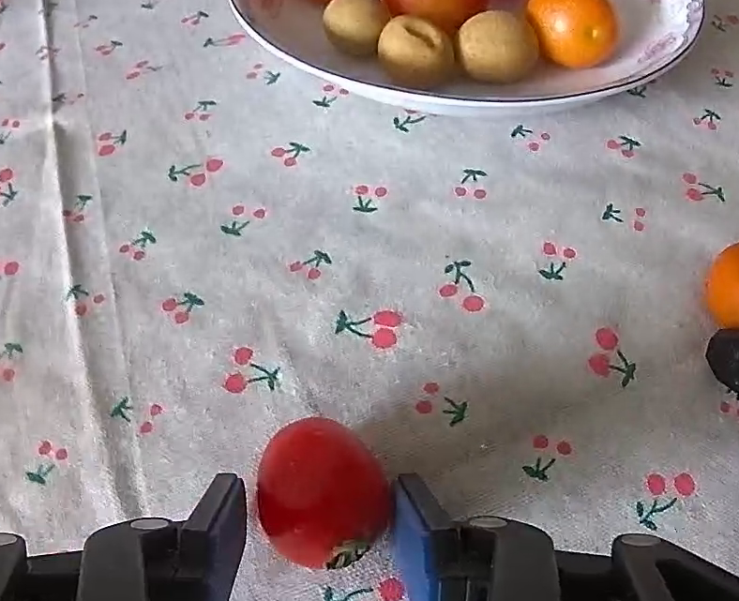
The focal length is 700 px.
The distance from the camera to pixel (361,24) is 0.24 metres.
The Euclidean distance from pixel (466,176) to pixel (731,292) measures 0.09 metres.
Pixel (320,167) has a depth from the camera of 0.23 metres.
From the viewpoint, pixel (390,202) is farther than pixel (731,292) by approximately 0.05 metres.
